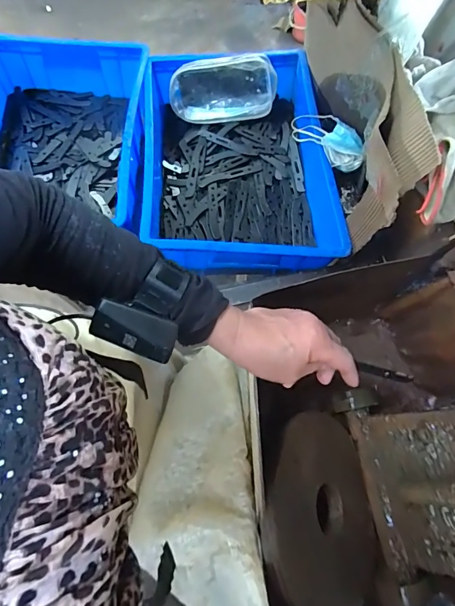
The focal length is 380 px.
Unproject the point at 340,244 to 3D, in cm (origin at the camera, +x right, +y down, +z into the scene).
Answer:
(16.4, -9.4, 55.4)

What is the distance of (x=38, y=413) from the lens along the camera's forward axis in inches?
8.21

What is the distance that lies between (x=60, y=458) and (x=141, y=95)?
61.0 cm

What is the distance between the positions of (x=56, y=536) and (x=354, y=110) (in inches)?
22.98

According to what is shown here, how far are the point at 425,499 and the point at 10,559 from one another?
41.4 centimetres

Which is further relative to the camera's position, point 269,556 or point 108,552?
point 269,556

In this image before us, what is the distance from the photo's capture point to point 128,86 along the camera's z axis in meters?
0.719

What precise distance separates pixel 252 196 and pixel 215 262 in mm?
181

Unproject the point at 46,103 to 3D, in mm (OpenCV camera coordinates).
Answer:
(-369, -411, 709)

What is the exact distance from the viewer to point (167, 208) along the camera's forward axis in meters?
0.655

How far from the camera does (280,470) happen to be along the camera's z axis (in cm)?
46.0

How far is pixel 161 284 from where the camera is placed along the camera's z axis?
1.116 ft

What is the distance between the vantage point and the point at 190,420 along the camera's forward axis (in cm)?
55.0

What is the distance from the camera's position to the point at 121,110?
2.386ft

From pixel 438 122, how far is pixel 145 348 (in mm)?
405

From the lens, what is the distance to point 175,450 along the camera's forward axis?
0.554m

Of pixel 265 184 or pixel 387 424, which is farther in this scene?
pixel 265 184

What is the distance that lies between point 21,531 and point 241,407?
1.115ft

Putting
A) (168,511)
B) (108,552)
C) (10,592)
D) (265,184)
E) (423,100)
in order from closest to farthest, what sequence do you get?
(10,592) < (108,552) < (423,100) < (168,511) < (265,184)

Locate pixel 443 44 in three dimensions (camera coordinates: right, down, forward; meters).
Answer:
(0.281, -0.339, 0.439)

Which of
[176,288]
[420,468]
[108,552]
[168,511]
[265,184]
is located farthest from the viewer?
[265,184]

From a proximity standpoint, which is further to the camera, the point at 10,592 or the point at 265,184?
the point at 265,184

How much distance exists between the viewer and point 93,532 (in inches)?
8.65
